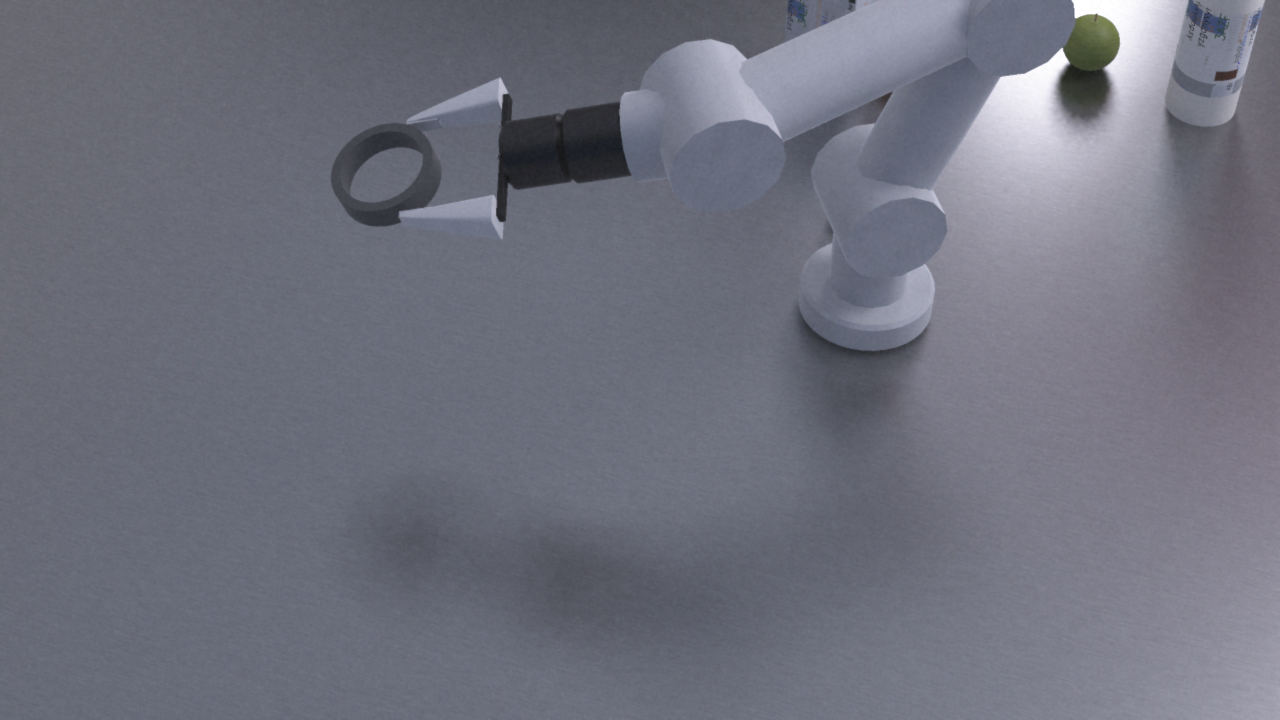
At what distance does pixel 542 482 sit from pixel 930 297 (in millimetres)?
432

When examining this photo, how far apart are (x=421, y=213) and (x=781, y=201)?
53.2 cm

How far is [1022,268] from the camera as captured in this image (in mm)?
2305

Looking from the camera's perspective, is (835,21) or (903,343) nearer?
(835,21)

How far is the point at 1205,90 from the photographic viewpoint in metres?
2.435

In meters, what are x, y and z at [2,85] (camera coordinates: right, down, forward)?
(-0.690, -0.297, 2.472)

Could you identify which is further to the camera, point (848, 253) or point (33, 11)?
point (33, 11)

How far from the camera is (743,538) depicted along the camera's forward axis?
6.722 feet

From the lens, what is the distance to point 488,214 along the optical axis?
192.8 cm

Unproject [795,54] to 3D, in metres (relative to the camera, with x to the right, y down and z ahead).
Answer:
(0.131, -0.258, 1.930)

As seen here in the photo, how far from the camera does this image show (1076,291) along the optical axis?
7.492 ft

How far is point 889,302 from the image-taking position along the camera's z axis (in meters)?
2.210

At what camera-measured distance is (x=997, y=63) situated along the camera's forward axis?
78.74 inches

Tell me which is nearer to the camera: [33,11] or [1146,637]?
[1146,637]

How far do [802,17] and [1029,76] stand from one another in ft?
0.879

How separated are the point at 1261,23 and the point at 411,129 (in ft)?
3.610

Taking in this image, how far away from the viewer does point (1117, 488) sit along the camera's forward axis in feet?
6.892

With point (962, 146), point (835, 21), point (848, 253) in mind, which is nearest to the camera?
point (835, 21)

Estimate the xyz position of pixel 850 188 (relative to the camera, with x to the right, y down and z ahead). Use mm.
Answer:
(195, -159, 2121)

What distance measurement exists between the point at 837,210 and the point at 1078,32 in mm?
518

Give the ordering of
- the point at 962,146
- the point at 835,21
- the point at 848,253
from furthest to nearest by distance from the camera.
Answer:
the point at 962,146, the point at 848,253, the point at 835,21

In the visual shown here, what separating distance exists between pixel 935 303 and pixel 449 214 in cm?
56.2

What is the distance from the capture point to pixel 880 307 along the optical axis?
221.1 centimetres
